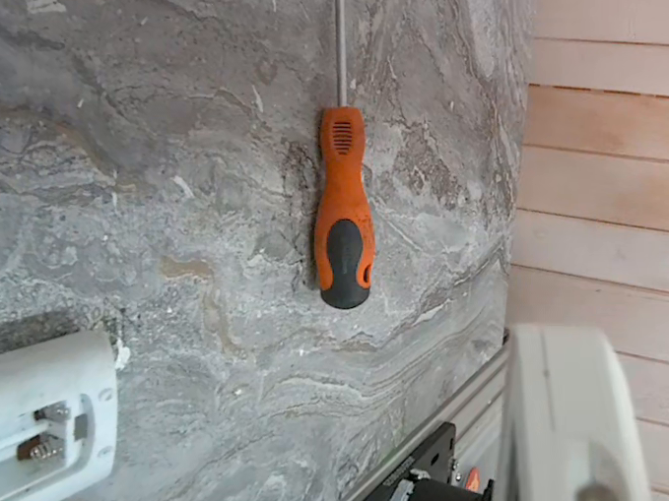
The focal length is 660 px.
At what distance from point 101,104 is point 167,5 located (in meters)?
0.045

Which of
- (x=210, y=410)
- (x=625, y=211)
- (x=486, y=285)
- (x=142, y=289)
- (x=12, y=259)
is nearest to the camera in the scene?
(x=12, y=259)

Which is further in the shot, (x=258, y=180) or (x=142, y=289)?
(x=258, y=180)

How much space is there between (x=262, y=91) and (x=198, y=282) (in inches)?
3.39

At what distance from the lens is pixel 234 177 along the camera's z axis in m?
0.317

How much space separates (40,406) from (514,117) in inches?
19.89

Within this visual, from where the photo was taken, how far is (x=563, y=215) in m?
0.732

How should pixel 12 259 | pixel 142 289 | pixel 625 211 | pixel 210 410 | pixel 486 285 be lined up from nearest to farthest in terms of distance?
pixel 12 259
pixel 142 289
pixel 210 410
pixel 486 285
pixel 625 211

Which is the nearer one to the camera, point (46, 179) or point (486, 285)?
point (46, 179)

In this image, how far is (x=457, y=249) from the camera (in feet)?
1.828

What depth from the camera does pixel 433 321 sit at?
534 millimetres

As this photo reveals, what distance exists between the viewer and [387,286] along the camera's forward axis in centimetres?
45.8

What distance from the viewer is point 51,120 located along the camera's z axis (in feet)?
0.801

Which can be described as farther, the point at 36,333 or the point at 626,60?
the point at 626,60

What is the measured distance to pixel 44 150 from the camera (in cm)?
24.5

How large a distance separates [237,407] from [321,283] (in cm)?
7.0

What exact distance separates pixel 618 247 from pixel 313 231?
1.527ft

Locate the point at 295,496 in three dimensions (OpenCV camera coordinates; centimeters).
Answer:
(-1.6, 13.0, 40.2)

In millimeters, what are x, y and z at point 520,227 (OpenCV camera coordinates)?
(224, -24, 762)

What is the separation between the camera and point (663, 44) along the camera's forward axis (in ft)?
2.098

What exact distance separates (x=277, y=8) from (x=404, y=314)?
0.236 meters

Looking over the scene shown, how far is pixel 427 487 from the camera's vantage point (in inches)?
19.77

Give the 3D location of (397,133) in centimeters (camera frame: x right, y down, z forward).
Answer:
(4.4, -7.2, 43.8)
